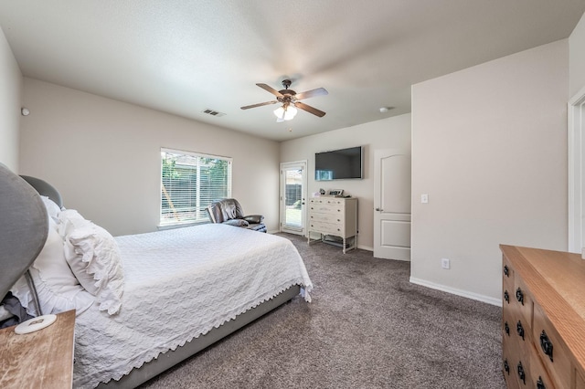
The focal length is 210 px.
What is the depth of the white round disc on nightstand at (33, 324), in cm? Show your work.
Edge pixels: (14, 331), (56, 317)
Physical span ≈ 17.1 cm
Span in pixels = √((56 − 14)² + (331 − 317)²) = 44 px
Distance from the camera = focal length × physical span / span in pixels = 210 × 17.1 / 44 = 81.6 cm
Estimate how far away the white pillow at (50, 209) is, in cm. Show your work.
Edge pixels: (45, 196), (56, 221)
Physical span ≈ 23.4 cm
Span in pixels = √((56 − 45)² + (221 − 196)²) = 27 px
Distance from the camera = focal length × physical span / span in pixels = 210 × 23.4 / 27 = 182.0 cm
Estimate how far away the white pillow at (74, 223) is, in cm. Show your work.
Edge pixels: (60, 236), (89, 220)
Physical span ≈ 23.6 cm
Span in pixels = √((89 − 60)² + (236 − 220)²) = 33 px
Distance from the camera = focal length × physical span / span in pixels = 210 × 23.6 / 33 = 150.2 cm
